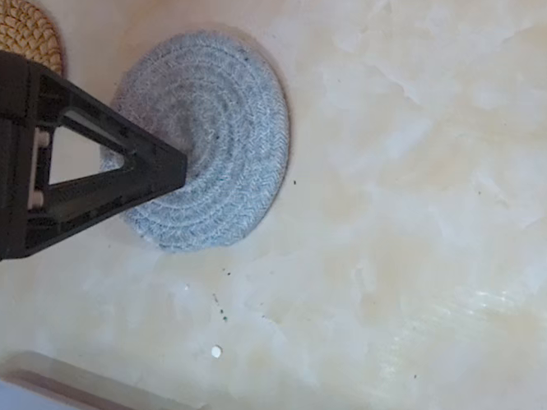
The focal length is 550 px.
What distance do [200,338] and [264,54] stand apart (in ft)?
0.438

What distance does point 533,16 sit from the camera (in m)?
0.219

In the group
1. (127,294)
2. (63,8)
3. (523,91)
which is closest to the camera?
(523,91)

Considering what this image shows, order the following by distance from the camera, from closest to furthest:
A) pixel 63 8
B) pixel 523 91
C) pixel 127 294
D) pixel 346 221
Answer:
pixel 523 91, pixel 346 221, pixel 127 294, pixel 63 8

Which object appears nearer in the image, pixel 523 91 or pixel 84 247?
pixel 523 91

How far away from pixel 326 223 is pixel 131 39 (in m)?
0.154

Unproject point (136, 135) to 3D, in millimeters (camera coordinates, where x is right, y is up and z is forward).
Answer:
(-53, 28, 270)

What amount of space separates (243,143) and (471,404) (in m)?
0.160

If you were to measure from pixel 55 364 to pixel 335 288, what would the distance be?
161 mm

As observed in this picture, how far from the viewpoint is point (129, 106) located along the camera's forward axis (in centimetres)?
33.4

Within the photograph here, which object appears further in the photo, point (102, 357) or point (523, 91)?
point (102, 357)

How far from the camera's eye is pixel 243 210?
28.7cm

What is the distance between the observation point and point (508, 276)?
0.212 metres

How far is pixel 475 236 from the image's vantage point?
0.728ft

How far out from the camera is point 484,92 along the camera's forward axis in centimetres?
22.8

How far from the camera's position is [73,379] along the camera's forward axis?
13.02 inches

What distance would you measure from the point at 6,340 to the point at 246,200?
15.7cm

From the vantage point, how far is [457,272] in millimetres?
225

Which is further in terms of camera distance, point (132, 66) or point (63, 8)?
point (63, 8)

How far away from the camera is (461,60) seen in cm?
23.5

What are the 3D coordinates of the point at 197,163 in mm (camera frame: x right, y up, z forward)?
(-33, 20, 306)

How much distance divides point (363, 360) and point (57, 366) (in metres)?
0.171

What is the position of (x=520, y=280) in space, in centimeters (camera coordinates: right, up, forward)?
(9.9, -2.9, 20.9)
